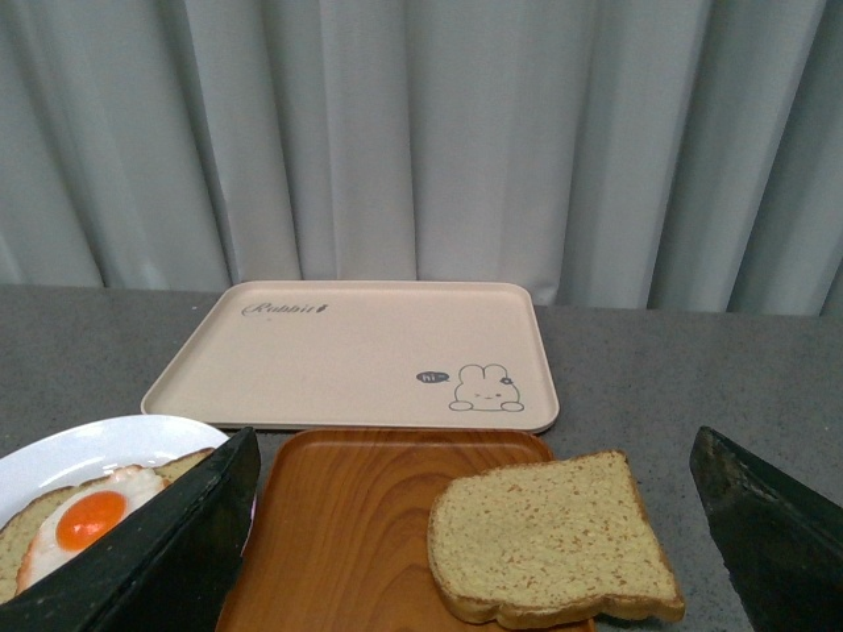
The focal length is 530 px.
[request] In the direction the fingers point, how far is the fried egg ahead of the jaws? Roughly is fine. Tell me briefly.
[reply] 6 inches ahead.
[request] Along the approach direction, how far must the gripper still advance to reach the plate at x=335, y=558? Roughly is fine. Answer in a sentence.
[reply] I'd say 6 inches.
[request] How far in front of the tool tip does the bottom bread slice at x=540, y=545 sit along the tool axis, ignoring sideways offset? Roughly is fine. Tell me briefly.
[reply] Estimated 5 inches.
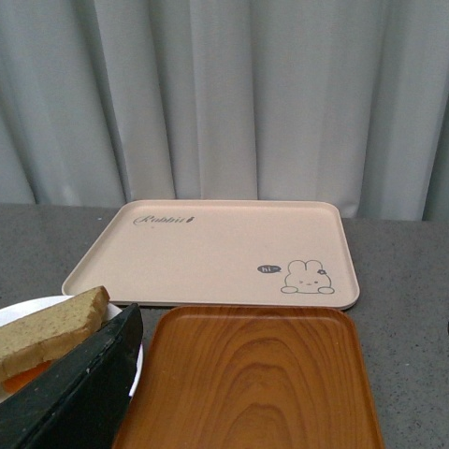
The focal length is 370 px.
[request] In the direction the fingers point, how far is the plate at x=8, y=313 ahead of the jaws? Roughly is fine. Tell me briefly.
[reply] 9 inches ahead.
